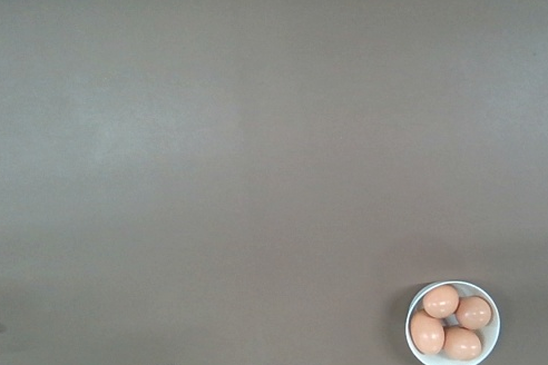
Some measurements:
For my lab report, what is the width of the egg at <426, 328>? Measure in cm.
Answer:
Around 4.1 centimetres, I'd say.
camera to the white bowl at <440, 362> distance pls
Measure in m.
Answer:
Maybe 0.543 metres.
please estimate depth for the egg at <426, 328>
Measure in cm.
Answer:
Somewhere near 53.3 centimetres.
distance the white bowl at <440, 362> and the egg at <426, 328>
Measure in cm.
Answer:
I'd say 5.0 centimetres.
